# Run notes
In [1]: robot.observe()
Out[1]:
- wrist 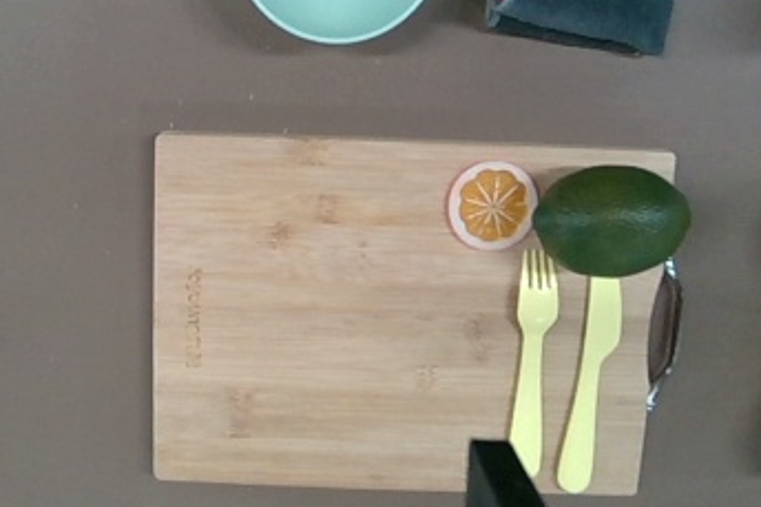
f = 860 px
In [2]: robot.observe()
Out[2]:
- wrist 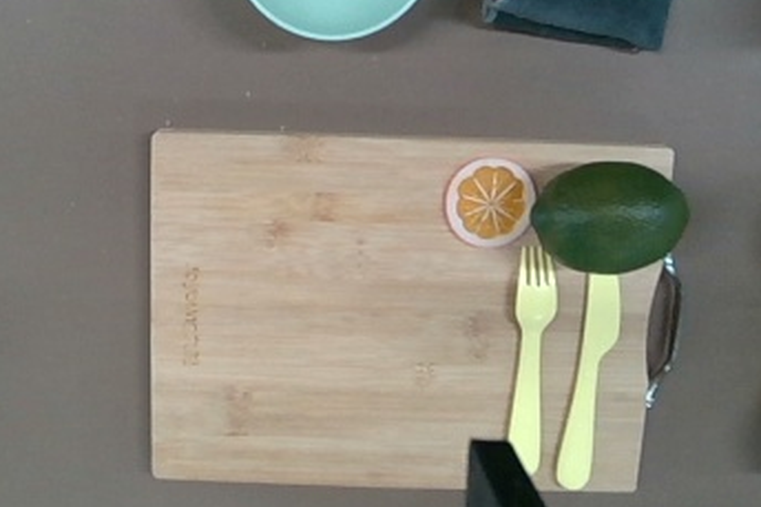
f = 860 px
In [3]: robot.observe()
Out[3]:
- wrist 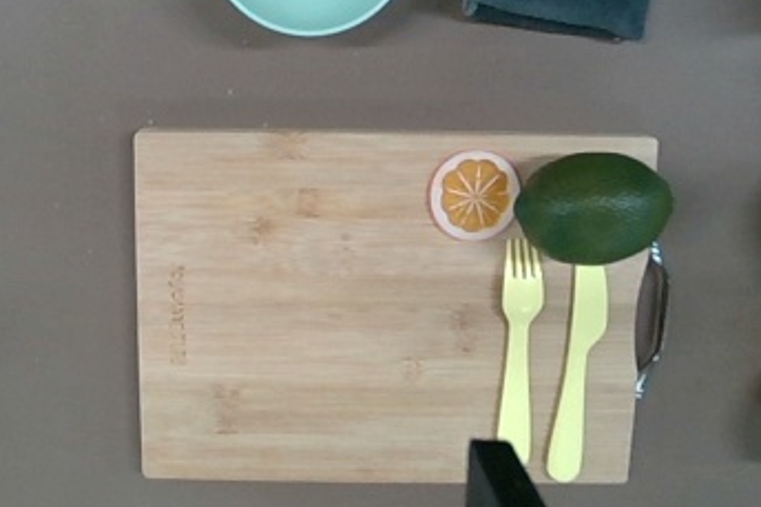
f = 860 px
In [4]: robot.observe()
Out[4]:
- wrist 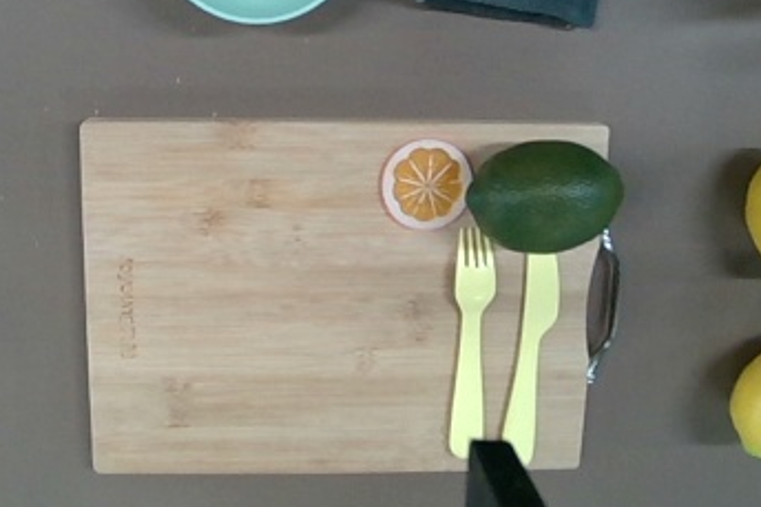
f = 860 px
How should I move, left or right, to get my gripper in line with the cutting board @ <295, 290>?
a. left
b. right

b

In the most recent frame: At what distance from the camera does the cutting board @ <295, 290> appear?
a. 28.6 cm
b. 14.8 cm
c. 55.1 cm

c

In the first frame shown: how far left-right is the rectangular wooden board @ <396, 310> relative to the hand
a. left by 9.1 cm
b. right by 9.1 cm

b

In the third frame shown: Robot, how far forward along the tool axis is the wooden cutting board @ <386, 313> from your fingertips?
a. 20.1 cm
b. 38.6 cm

b

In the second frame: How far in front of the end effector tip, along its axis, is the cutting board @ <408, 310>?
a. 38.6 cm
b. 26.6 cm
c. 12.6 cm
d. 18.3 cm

a

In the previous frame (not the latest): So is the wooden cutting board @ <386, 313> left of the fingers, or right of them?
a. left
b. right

b

